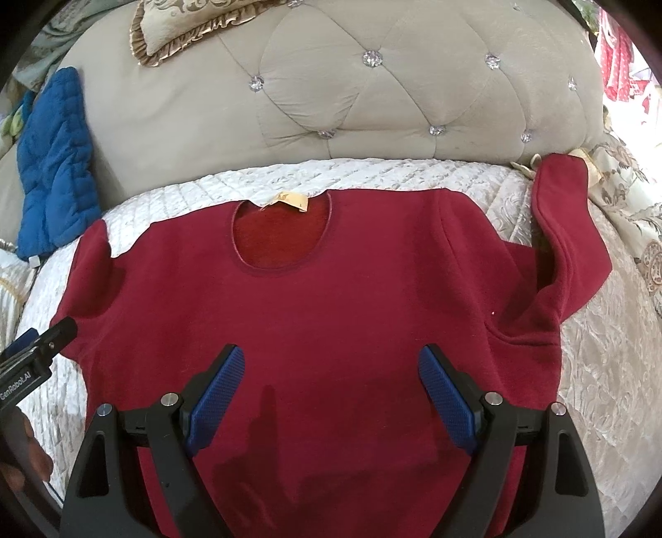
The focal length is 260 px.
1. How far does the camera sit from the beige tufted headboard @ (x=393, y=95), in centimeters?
approx. 25.4 cm
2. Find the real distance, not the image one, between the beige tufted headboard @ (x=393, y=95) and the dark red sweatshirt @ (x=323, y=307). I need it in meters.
approx. 0.276 m
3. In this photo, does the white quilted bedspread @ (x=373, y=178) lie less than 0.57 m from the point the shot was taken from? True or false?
true
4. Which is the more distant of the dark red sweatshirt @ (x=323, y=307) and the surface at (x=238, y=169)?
the surface at (x=238, y=169)
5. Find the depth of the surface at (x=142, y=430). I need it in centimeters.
approx. 5.4 cm
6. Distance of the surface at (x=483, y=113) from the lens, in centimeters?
approx. 24.7 cm
